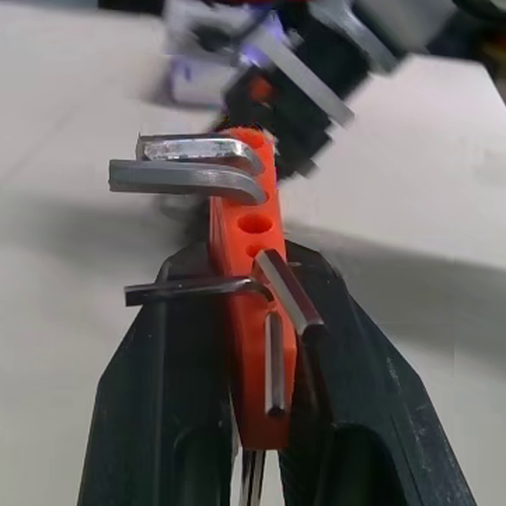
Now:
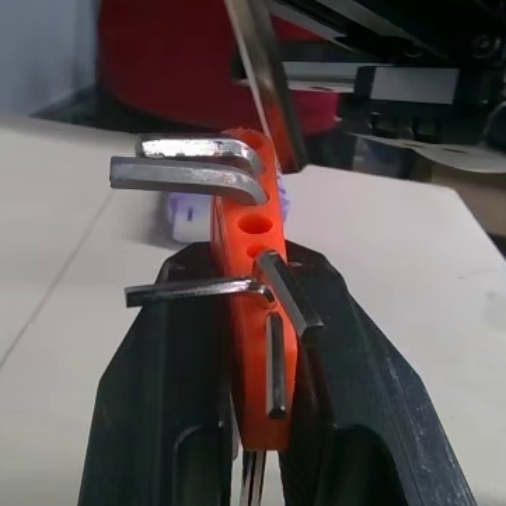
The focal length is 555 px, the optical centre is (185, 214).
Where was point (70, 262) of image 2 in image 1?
[73, 116]
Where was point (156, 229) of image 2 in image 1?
[156, 89]
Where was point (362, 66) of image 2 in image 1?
moved
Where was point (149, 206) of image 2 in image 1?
[157, 73]
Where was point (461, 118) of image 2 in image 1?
moved
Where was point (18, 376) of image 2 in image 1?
[10, 197]
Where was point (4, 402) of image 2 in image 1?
out of view
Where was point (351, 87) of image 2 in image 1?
moved
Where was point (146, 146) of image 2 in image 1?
on the gripper
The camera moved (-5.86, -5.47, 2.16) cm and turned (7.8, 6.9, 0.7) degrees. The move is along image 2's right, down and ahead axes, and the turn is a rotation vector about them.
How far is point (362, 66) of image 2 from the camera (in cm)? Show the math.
Match in image 1: it moved, so can't triangulate
Depth by eye ≈ 12.8 cm
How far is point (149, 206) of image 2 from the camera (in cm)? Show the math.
Match in image 1: (157, 73)
Lens distortion: small
With the camera's turn undone = (157, 73) rotated by (-7.8, -6.9, -0.7) degrees = (89, 151)
Shift in x = 89 − 149 = -60 px
Pixels from centre = 89 − 185 = -96 px
Depth = (focal length × move right − pixels from centre × move ahead) / shift = (555 × (-5.86) − (-96) × 2.16) / (-60) = (-3252.3 − (-207.36)) / (-60) = -3044.94 / (-60) = 50.7 cm
